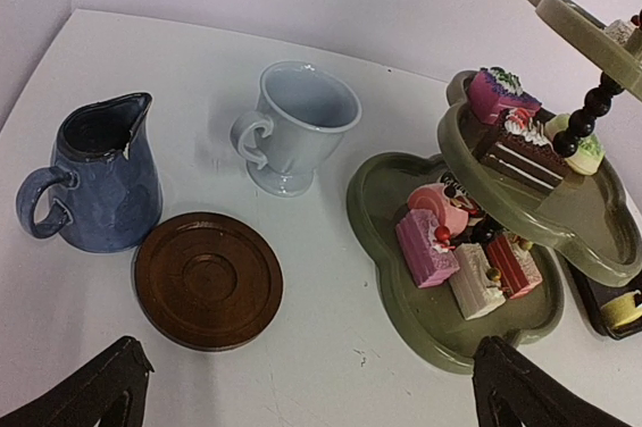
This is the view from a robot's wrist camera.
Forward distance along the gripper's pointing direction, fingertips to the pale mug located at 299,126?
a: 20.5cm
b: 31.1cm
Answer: a
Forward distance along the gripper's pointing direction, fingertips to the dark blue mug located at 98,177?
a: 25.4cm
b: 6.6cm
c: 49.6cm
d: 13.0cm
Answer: d
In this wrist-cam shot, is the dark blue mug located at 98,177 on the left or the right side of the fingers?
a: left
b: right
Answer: a
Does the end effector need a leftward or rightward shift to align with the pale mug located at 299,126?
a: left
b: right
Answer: a
